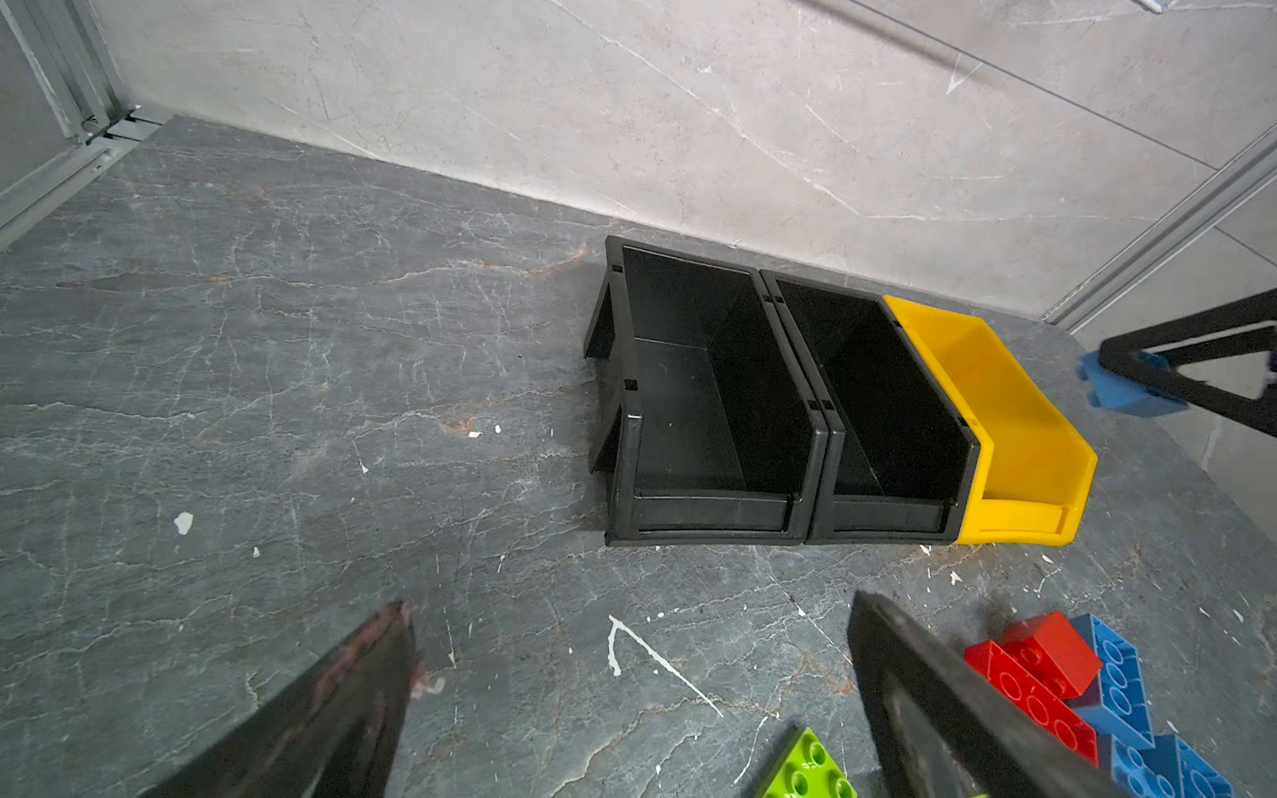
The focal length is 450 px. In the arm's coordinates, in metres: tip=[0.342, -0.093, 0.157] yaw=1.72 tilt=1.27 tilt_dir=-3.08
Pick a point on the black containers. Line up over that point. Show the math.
Black containers: at (706, 413)
Going straight down, the gripper lands at: (541, 752)
Offset right in the picture ≈ 0.093 m
Offset up in the picture ≈ 0.190 m
Picture right, in the arm's axes = (cos(yaw), sin(yaw)) = (cos(1.72), sin(1.72)) = (-0.149, 0.989)
Picture up, in the arm's axes = (-sin(yaw), cos(yaw)) = (-0.989, -0.149)
Move = offset right · picture right + offset up · picture up = 0.093 · (-0.149, 0.989) + 0.190 · (-0.989, -0.149) = (-0.202, 0.064) m
Target = tip + move = (0.342, -0.093) + (-0.202, 0.064) = (0.140, -0.029) m
Distance to move = √((-0.202)² + 0.064²) = 0.212 m
Lined up to begin with (within 0.02 m)? 0.212 ≥ 0.02, so no
